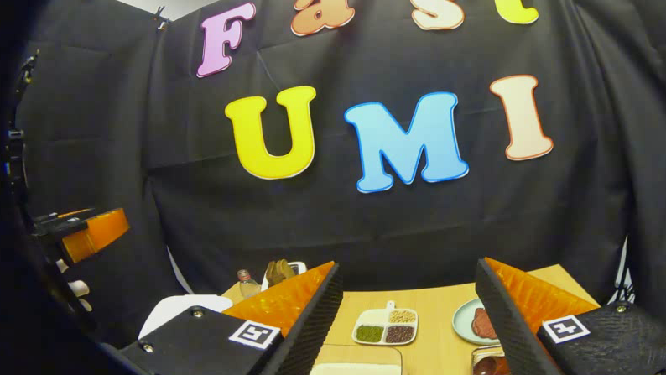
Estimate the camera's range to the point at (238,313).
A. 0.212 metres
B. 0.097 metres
B
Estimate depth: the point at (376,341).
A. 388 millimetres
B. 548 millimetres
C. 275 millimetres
B
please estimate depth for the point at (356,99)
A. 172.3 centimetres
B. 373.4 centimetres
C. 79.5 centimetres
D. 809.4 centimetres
C
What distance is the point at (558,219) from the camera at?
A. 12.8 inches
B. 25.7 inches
B
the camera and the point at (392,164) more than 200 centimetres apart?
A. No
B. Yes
A
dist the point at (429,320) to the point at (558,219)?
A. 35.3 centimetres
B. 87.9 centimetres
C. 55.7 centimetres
C
